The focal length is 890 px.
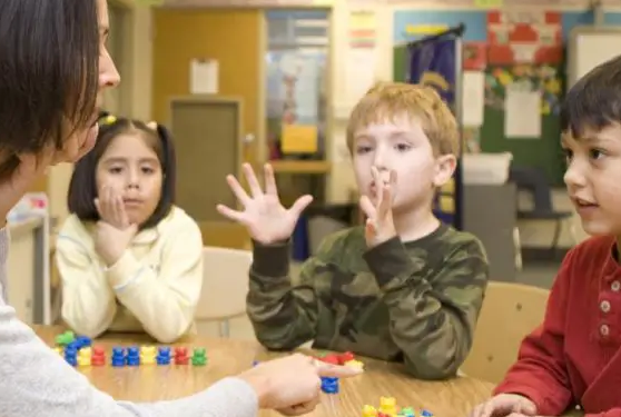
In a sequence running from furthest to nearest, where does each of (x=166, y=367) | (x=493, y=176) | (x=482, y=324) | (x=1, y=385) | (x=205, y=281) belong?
(x=493, y=176), (x=205, y=281), (x=482, y=324), (x=166, y=367), (x=1, y=385)

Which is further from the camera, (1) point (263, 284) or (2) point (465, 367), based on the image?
(2) point (465, 367)

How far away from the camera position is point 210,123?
7.06 metres

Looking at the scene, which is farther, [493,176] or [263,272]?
[493,176]

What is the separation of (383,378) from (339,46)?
5.77 m

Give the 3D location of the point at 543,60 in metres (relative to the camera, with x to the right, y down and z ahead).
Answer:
(1.79, -1.14, 7.03)

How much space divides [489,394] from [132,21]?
609 centimetres

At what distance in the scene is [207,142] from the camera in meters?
7.05

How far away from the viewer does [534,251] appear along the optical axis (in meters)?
6.64

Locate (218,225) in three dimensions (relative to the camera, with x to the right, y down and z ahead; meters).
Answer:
(-0.72, 0.13, 6.96)

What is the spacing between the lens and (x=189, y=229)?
7.27 ft

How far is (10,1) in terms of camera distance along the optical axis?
0.88 meters

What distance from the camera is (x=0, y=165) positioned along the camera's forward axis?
1.07m

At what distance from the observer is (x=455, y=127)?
6.21 ft

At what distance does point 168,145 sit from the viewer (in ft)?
7.35

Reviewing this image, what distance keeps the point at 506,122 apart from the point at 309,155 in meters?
1.53

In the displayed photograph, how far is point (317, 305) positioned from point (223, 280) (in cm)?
72

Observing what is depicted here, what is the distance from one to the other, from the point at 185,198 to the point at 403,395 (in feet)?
19.0

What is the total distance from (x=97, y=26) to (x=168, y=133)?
1.36 metres

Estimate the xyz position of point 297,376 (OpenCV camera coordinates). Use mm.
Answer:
(-16, 213, 1124)

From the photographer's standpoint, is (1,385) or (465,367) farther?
(465,367)

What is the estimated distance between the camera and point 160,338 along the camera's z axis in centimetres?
189

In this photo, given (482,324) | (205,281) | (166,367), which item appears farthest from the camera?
(205,281)
